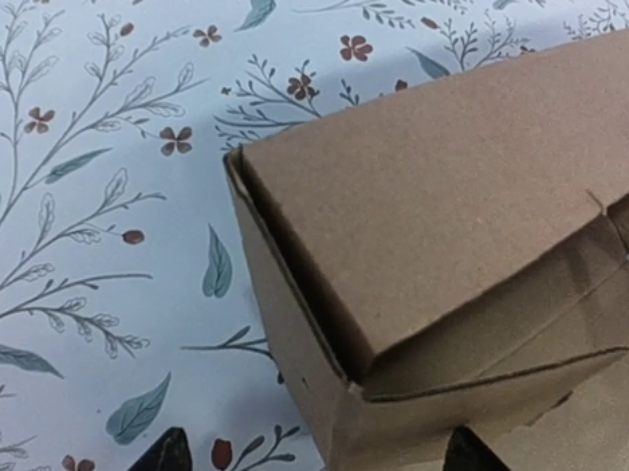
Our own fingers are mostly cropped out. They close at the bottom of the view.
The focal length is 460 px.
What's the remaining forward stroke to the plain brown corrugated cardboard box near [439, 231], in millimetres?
10 mm

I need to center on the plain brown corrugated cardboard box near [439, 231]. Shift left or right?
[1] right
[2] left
1

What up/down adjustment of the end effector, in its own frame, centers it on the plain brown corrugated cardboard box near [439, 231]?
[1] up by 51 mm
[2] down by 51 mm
1

